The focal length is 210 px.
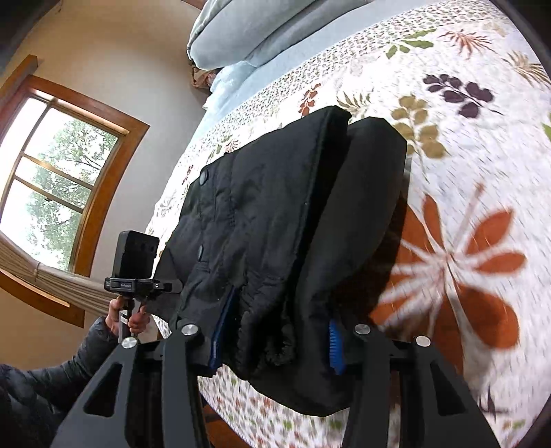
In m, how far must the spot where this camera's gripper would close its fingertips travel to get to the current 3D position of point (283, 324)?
0.03

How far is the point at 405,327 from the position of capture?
0.10 meters

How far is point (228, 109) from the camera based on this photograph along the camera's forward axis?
73.9 cm

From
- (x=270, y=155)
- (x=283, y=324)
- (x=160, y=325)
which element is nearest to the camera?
(x=283, y=324)

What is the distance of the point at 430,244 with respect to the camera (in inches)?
4.29

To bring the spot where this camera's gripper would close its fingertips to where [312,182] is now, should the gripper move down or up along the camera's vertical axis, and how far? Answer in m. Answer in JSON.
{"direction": "up", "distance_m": 0.062}

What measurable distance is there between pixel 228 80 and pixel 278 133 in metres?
1.02

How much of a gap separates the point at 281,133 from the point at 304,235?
0.07m

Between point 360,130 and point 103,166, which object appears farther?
point 103,166

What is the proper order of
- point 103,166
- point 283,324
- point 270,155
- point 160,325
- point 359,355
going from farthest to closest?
1. point 103,166
2. point 160,325
3. point 270,155
4. point 283,324
5. point 359,355

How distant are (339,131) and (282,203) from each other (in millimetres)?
52

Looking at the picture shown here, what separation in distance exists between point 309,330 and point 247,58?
1023 mm

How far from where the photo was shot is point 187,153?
3.075 feet

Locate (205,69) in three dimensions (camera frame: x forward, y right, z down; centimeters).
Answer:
(70.8, -31.7, -75.9)

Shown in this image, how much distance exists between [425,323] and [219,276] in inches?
5.37

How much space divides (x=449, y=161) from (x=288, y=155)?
0.12m

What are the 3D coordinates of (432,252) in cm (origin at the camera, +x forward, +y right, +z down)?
(10.6, 10.0, 1.1)

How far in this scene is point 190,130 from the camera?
1684mm

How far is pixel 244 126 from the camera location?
528 mm

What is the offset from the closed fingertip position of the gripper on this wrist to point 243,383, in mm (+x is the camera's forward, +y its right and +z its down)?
(62, -36, 129)

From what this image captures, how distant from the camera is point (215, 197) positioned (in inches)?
6.48

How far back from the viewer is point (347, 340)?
0.07 metres

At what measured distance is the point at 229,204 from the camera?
14.6 cm

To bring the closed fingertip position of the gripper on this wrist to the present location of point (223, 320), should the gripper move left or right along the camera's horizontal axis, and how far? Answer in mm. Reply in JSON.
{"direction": "left", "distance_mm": 24}

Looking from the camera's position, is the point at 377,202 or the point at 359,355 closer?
the point at 359,355

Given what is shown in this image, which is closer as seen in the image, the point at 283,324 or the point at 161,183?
the point at 283,324

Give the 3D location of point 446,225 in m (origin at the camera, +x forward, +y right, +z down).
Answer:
(0.103, 0.111, -0.006)
